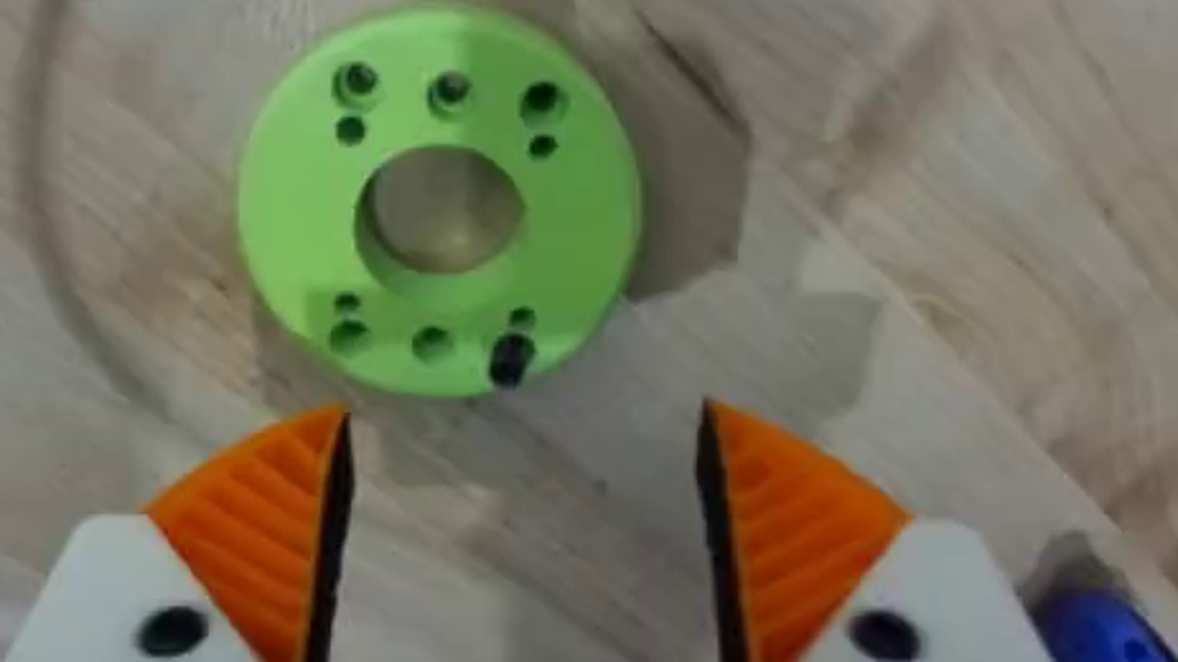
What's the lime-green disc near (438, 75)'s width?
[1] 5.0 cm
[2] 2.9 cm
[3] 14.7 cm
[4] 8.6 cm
[4]
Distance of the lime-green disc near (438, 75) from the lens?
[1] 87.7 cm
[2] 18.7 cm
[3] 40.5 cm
[2]
